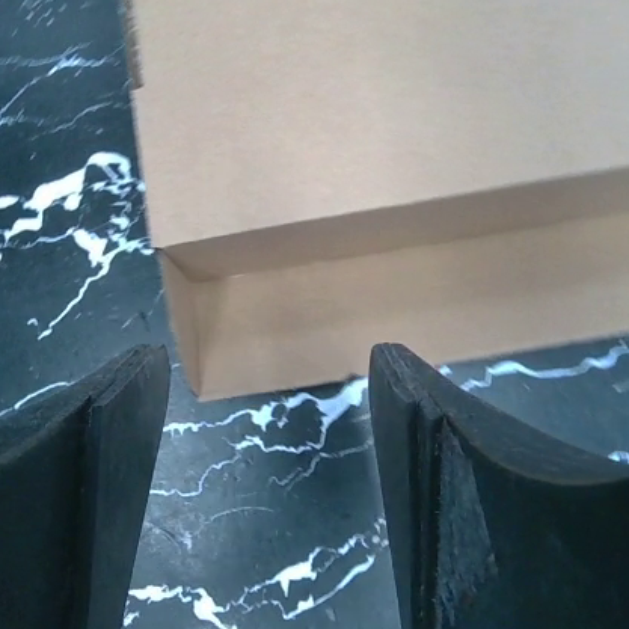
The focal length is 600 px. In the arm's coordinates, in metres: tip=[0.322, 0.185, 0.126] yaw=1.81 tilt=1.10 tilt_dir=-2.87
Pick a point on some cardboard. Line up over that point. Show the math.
Cardboard: pixel (478, 139)
Spot straight below the gripper: (286, 383)
Gap right in the picture ≈ 0.071 m
Gap up in the picture ≈ 0.079 m
Picture right, in the arm's axes = (cos(yaw), sin(yaw)) = (cos(1.81), sin(1.81)) = (-0.237, 0.972)
Picture up, in the arm's axes = (-sin(yaw), cos(yaw)) = (-0.972, -0.237)
Move = gap right × picture right + gap up × picture up = 0.071 × (-0.237, 0.972) + 0.079 × (-0.972, -0.237) = (-0.094, 0.050) m
Target = tip + move = (0.322, 0.185) + (-0.094, 0.050) = (0.228, 0.235) m
Length of the move = √((-0.094)² + 0.050²) = 0.106 m
Lined up to begin with (within 0.02 m)? 0.106 ≥ 0.02, so no
